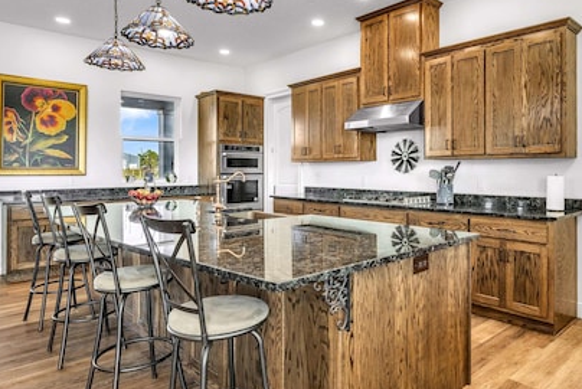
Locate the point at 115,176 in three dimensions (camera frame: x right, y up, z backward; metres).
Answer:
(-2.34, 0.24, -6.56)

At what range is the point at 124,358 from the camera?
10.5 ft

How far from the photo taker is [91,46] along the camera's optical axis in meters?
6.29

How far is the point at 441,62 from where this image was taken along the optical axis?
4.13 meters

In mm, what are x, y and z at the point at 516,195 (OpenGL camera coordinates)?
(2083, -8, -3879)

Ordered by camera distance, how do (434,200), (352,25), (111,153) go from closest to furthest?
(434,200)
(352,25)
(111,153)

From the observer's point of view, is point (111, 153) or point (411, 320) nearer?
point (411, 320)

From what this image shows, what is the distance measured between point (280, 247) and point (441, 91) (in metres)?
2.88

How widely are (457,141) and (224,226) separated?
95.0 inches

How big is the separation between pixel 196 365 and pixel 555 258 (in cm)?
258

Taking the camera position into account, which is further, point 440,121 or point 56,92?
point 56,92

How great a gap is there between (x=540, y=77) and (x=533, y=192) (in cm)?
102

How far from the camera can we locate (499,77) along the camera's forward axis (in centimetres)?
365

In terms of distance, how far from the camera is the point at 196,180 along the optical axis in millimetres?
7353

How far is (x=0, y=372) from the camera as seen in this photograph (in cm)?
304

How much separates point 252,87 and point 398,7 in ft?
11.4

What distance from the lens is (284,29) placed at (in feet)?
18.6

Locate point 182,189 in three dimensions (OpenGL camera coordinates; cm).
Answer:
(-158, 7, -701)

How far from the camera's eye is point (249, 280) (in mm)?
1455

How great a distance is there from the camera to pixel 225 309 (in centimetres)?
189

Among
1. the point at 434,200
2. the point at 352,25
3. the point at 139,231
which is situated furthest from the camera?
the point at 352,25

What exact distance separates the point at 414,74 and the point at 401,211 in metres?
1.42

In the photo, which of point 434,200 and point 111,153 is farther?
point 111,153
